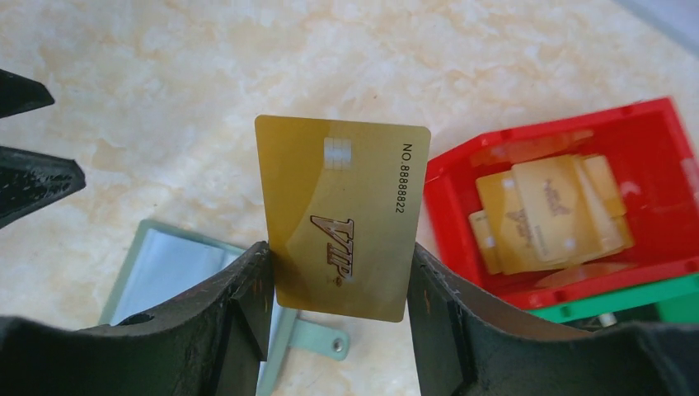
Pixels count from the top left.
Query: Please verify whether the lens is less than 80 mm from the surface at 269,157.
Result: no
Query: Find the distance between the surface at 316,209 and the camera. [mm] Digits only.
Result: 121
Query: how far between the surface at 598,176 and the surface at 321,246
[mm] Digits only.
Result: 289
